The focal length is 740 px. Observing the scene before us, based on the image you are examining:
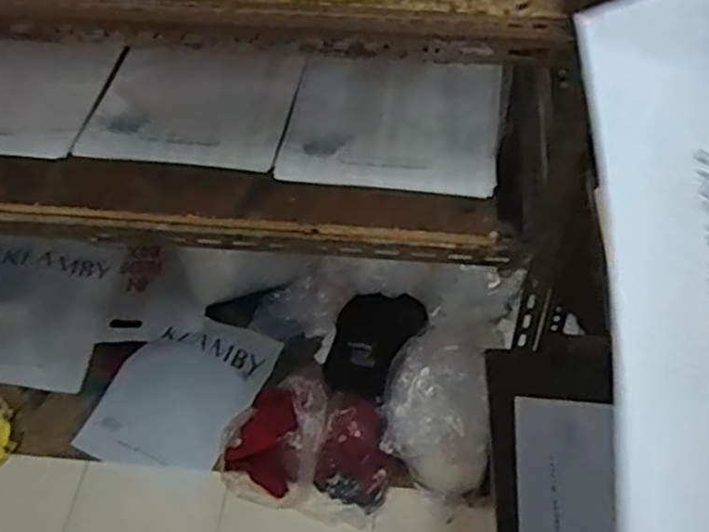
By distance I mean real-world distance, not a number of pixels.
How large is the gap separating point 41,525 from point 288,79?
1.078 metres

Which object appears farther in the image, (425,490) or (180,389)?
(180,389)

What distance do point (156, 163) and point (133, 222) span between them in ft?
0.303

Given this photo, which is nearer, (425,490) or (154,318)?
(425,490)

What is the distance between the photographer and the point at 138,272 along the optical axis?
6.209 feet

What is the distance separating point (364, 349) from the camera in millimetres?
1568

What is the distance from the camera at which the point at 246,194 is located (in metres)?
1.082

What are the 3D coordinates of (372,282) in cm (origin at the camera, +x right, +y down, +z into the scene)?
(3.9, 3.6, 164.6)

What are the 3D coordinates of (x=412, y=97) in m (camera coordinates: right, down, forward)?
(0.093, -0.269, 1.184)

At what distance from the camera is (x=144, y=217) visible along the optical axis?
1.066m

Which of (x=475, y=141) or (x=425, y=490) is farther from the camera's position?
(x=425, y=490)

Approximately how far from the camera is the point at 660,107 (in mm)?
382

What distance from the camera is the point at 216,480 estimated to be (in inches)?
61.36

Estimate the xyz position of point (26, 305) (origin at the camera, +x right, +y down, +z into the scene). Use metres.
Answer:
(-0.816, 0.098, 1.845)

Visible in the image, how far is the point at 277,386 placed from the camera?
159.1 centimetres

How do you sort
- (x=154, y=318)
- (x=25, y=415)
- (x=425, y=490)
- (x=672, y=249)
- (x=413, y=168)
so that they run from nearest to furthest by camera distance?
(x=672, y=249) < (x=413, y=168) < (x=425, y=490) < (x=25, y=415) < (x=154, y=318)

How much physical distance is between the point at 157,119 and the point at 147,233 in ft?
0.795

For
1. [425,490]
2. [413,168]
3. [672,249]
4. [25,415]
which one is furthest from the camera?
[25,415]

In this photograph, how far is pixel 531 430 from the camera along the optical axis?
1.014 m

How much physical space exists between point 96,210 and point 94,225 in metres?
0.033

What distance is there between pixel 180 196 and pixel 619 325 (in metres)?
0.836

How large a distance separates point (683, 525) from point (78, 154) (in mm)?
1055

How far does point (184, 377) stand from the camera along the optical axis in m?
1.700
